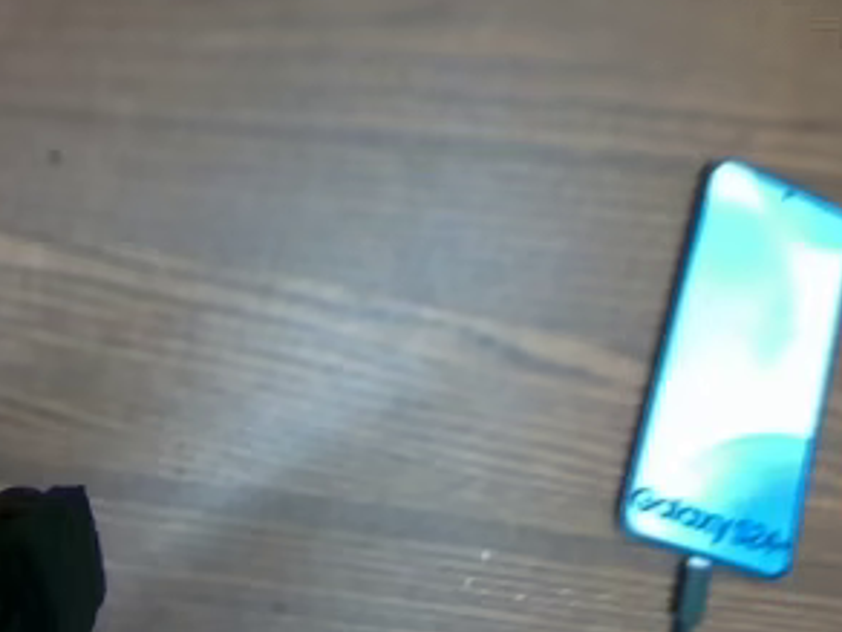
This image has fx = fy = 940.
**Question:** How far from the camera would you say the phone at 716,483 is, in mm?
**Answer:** 365 mm.

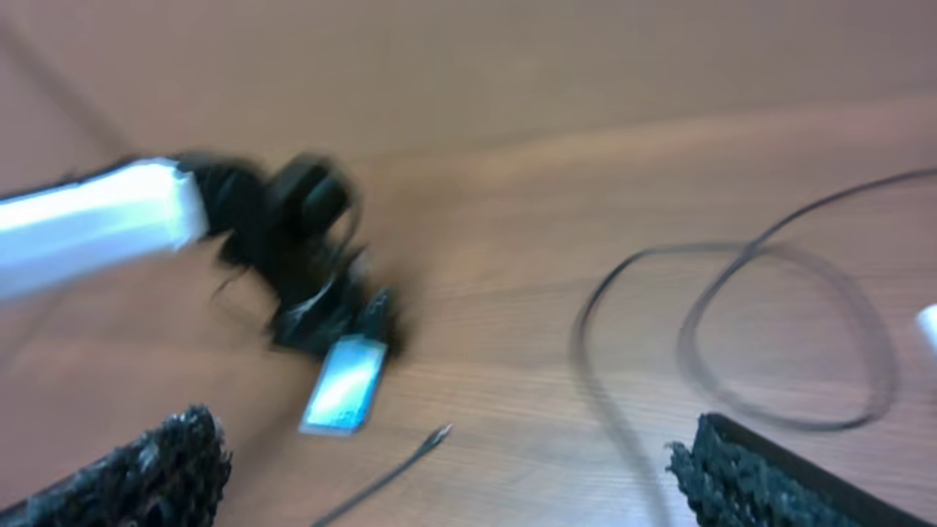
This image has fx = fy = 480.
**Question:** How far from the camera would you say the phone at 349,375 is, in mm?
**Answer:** 544 mm.

